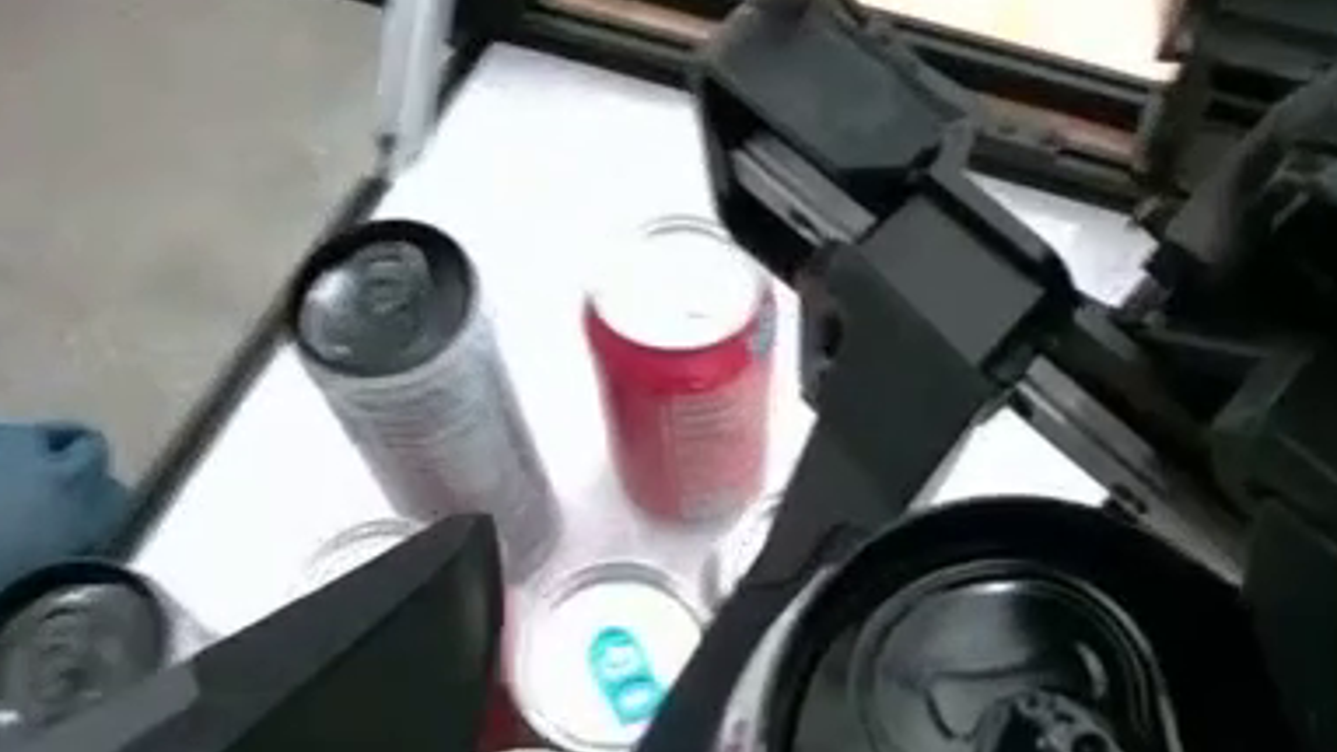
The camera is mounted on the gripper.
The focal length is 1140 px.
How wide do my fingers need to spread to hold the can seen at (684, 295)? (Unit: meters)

0.054 m

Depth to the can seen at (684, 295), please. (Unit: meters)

0.358 m

